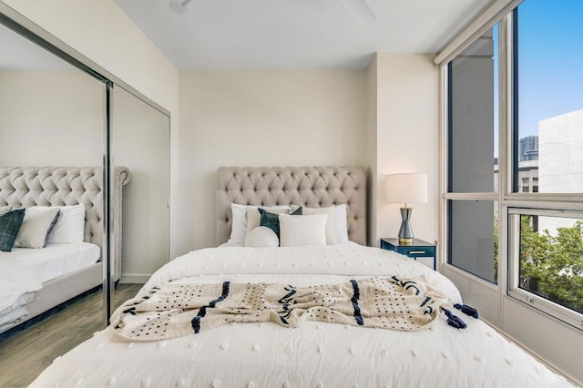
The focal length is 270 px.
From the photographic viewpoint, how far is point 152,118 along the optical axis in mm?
2684

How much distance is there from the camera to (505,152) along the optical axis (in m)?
2.08

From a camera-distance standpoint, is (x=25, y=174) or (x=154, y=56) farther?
(x=154, y=56)

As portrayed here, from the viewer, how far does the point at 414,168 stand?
2.90m

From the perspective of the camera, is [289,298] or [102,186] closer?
[289,298]

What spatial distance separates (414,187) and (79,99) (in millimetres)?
2719

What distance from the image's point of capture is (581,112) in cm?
161

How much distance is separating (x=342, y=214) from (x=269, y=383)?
81.5 inches

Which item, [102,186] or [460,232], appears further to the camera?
[460,232]

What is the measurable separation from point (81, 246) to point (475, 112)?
3.41 metres

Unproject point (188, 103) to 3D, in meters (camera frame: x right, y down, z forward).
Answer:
(-1.25, -1.10, 3.24)

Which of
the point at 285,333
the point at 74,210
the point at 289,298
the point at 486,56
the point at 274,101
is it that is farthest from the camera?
the point at 274,101

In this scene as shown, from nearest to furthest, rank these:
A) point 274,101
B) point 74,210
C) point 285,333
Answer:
point 285,333 < point 74,210 < point 274,101

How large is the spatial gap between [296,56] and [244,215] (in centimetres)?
181

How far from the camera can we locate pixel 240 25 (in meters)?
2.38

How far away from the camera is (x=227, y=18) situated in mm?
2289

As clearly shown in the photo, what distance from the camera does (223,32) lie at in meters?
2.48

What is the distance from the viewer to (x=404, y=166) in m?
2.91

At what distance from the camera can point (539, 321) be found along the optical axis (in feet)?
5.84

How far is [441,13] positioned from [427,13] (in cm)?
12

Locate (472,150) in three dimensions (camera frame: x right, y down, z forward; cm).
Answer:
(173, -41, 257)

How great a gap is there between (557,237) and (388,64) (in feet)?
7.01

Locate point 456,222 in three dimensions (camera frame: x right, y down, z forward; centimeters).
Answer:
(171, 30, 277)
